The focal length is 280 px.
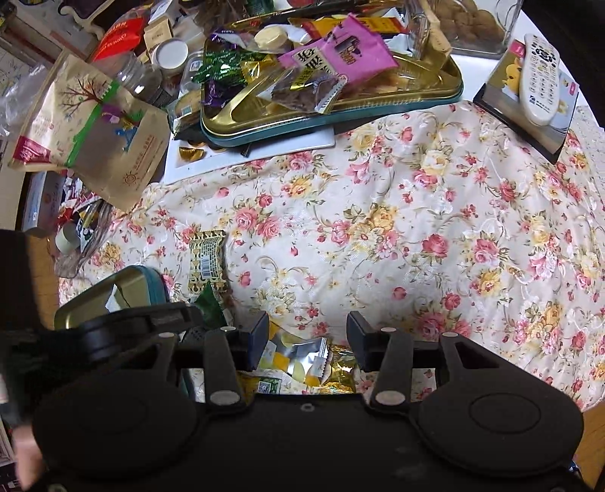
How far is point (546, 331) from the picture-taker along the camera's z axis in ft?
0.654

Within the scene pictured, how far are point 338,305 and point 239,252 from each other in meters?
0.117

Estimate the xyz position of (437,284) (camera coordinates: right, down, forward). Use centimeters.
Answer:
(11.7, 3.2, 23.8)

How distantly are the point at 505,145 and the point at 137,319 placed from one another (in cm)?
34.8

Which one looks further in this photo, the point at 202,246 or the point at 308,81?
the point at 202,246

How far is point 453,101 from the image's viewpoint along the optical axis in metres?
0.238

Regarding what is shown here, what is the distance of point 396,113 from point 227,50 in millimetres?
211

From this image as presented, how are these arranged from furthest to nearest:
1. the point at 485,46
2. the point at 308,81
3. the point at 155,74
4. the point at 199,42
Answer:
the point at 199,42
the point at 155,74
the point at 485,46
the point at 308,81

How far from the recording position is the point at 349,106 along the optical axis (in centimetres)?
24.6

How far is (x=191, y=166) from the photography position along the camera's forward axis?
31.1 cm

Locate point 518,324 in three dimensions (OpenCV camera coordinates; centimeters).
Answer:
(20.2, 7.4, 21.1)

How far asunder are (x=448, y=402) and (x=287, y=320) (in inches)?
8.96

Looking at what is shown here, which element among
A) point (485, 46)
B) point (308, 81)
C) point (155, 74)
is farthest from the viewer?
point (155, 74)

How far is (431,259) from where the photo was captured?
24.2cm

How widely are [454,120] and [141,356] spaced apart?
31.1 centimetres

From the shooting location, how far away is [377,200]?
260 millimetres

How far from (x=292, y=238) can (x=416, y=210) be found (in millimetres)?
124

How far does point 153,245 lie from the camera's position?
327 mm

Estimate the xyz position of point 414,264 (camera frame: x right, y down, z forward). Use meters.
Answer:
(0.096, 0.014, 0.245)

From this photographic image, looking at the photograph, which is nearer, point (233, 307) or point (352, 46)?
point (352, 46)

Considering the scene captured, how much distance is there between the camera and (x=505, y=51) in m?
0.236

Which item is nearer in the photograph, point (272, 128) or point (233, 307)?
point (272, 128)

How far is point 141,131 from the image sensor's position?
301 mm
